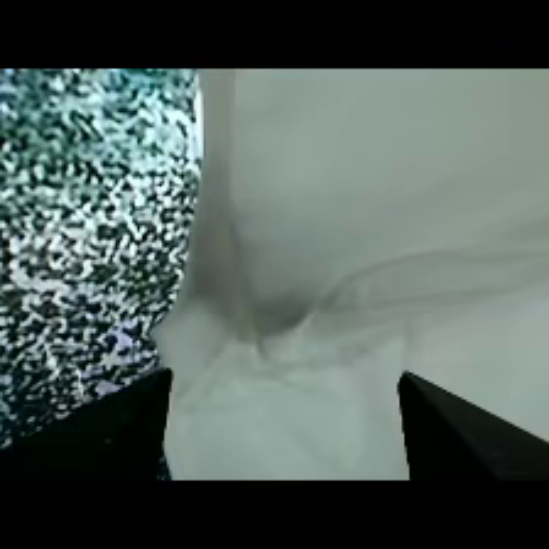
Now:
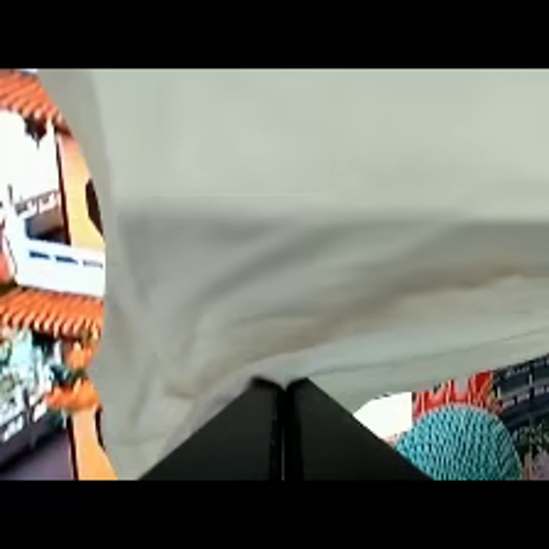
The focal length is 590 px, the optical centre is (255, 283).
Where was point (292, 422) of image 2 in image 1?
on the gripper
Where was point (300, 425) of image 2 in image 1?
on the gripper
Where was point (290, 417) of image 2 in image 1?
on the gripper
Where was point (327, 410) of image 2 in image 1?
on the gripper
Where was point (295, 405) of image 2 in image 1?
on the gripper
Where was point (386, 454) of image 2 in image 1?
on the gripper
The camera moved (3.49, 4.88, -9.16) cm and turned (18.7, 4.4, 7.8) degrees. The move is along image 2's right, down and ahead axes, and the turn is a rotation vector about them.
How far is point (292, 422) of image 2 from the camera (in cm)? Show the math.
Match in image 1: it moves with the camera, so can't triangulate
Depth ≈ 13.7 cm
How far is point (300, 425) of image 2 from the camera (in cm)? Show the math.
Match in image 1: it moves with the camera, so can't triangulate
Depth ≈ 13.0 cm
